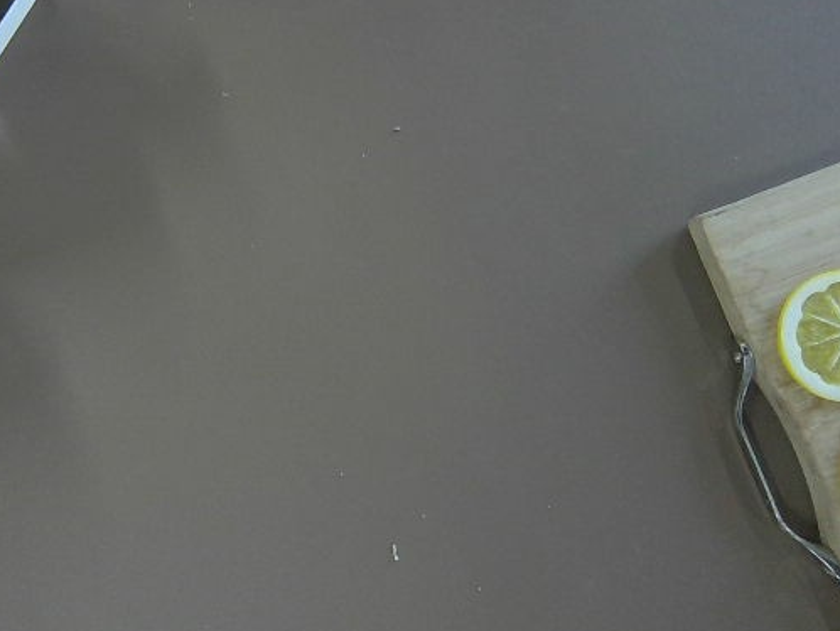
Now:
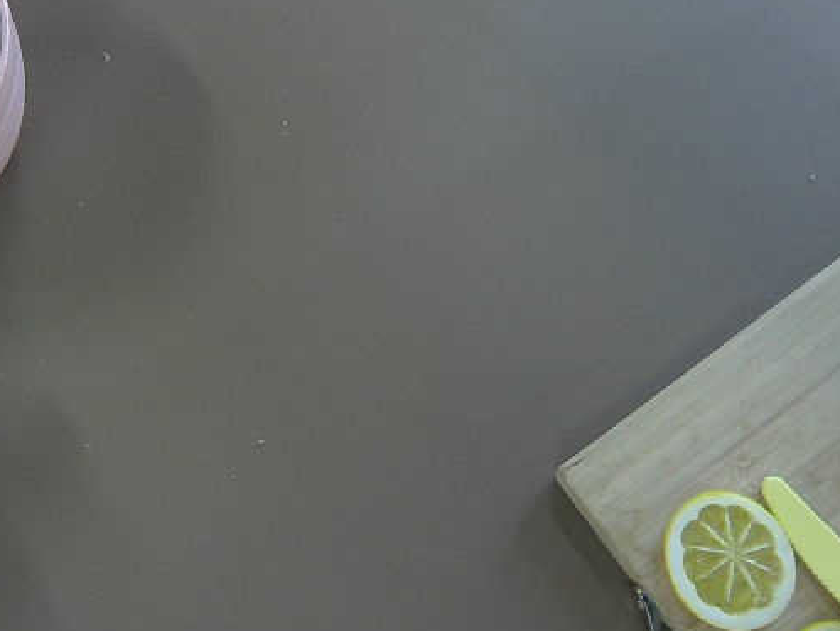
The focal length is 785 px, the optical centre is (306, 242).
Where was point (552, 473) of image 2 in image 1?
[685, 220]
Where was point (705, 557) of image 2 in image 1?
[821, 327]
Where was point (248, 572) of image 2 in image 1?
[361, 245]
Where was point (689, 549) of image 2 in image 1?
[807, 316]
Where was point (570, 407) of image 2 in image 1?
[723, 164]
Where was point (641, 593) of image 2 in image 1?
[744, 346]
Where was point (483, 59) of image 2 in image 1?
out of view
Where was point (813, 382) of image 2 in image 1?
out of view
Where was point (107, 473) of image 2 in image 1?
[240, 124]
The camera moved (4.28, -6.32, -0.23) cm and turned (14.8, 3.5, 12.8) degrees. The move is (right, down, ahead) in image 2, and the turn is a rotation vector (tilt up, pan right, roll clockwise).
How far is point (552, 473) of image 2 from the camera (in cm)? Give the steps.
In image 1: (685, 220)
Lens distortion: small
Corrected for the turn = (685, 220) rotated by (-14.8, -3.5, -12.8) degrees = (640, 344)
Parallax in y = 344 - 473 = -129 px
Pixels from centre = 344 - 242 = 102 px
Depth = (focal length × move down - pixels from centre × move ahead) / parallax = (785 × (-6.32) - 102 × (-0.23)) / (-129) = (-4961.2 - (-23.46)) / (-129) = -4937.74 / (-129) = 38.3 cm
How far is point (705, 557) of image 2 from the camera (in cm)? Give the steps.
In image 1: (821, 327)
Lens distortion: small
Corrected for the turn = (821, 327) rotated by (-14.8, -3.5, -12.8) degrees = (804, 418)
Parallax in y = 418 - 557 = -139 px
Pixels from centre = 418 - 242 = 176 px
Depth = (focal length × move down - pixels from centre × move ahead) / parallax = (785 × (-6.32) - 176 × (-0.23)) / (-139) = (-4961.2 - (-40.48)) / (-139) = -4920.72 / (-139) = 35.4 cm
